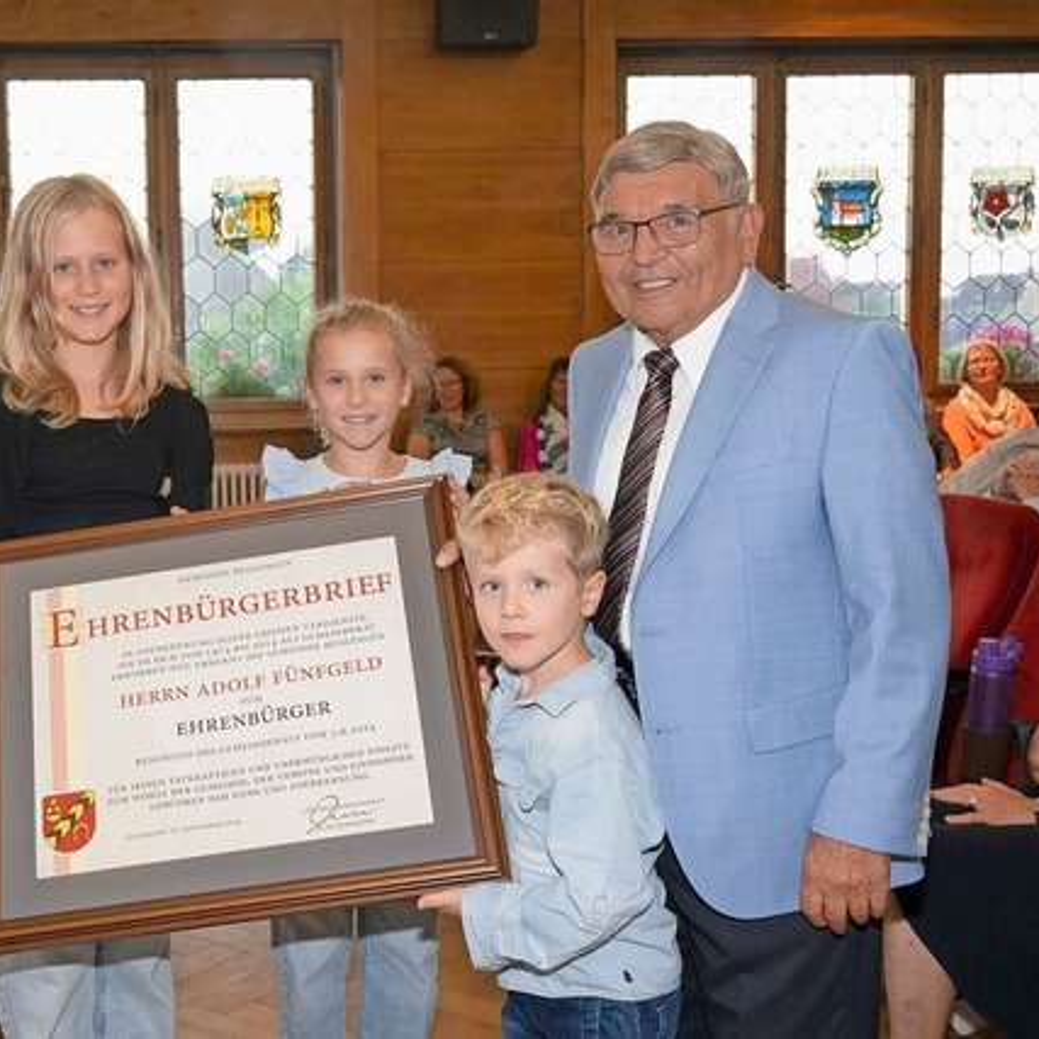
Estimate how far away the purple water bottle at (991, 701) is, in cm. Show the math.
Edge pixels: (993, 637), (986, 779)
True size ≈ 28.9 cm
Size in pixels = √((993 - 986)² + (779 - 637)²) = 142 px
Focal length ≈ 1500 px
Depth = focal length × true size / size in pixels = 1500 × 28.9 / 142 = 305.3 cm
